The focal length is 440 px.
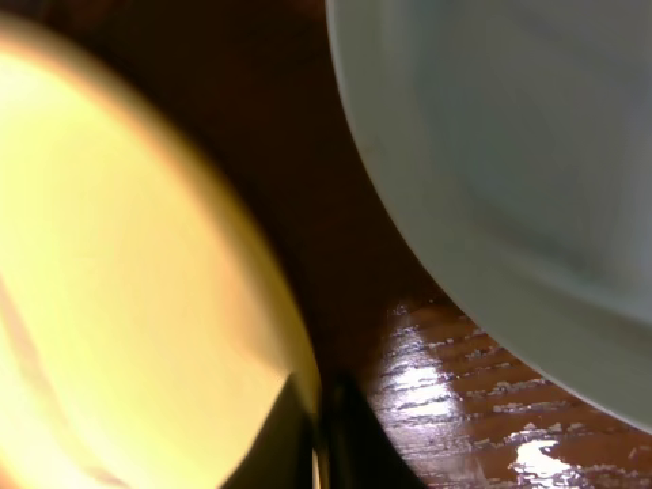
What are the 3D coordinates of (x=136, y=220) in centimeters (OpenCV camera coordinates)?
(-5.3, -0.7, 12.0)

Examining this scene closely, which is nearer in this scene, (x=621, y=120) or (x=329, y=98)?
(x=621, y=120)

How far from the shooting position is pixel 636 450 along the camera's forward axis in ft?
0.346

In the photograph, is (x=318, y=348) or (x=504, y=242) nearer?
(x=504, y=242)

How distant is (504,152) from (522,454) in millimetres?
77

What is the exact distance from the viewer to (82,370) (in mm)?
145

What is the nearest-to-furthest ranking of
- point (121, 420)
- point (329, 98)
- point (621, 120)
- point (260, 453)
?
point (260, 453)
point (621, 120)
point (329, 98)
point (121, 420)

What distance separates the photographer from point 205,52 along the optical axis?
117 mm

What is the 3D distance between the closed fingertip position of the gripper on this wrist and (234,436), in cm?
4.5

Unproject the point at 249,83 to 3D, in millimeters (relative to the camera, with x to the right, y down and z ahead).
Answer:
(-20, -43, 116)

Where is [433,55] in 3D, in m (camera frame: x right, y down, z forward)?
(0.023, -0.040, 0.094)

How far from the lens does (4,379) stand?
0.160 metres

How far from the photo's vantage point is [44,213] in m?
0.132

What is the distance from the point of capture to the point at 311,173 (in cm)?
11.6

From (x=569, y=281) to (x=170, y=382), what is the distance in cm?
11.1

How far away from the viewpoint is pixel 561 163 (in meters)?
0.094

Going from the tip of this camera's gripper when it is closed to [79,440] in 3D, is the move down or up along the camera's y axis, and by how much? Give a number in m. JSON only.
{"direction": "down", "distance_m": 0.036}

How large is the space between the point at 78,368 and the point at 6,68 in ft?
0.313

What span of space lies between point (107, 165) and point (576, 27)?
0.115 m

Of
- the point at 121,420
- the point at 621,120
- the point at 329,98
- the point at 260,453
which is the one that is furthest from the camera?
the point at 121,420

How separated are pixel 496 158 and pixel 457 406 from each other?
0.065m

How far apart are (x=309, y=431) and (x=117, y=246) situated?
0.279 feet

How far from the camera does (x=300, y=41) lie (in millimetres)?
109

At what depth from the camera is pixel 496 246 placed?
98 millimetres

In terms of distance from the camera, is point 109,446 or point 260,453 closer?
point 260,453

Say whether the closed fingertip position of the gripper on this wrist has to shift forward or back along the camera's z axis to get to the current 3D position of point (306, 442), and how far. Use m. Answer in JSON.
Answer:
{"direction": "back", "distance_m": 0.028}

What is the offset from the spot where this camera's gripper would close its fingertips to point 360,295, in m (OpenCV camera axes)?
(0.013, -0.021, 0.024)
